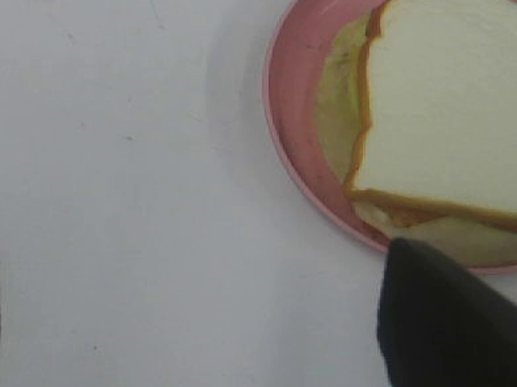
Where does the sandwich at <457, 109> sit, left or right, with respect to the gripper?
Right.
